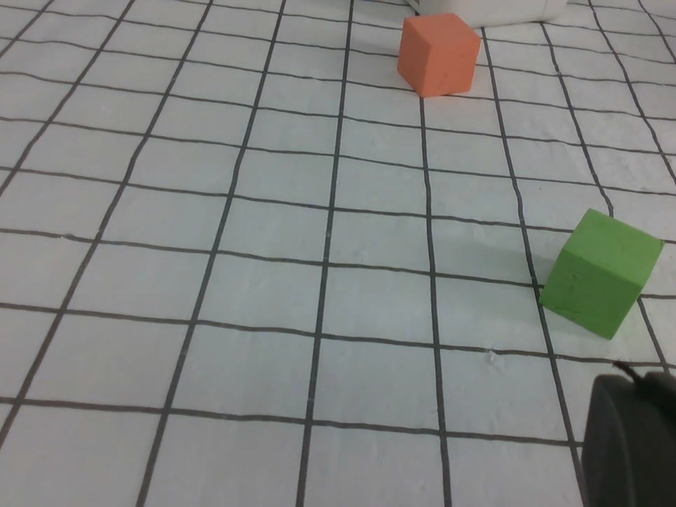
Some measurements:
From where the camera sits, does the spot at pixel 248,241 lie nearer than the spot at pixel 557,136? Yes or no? Yes
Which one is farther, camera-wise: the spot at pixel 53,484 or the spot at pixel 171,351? spot at pixel 171,351
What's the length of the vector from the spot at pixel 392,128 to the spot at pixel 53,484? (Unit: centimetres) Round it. 24
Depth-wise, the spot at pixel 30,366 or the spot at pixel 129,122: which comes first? spot at pixel 30,366
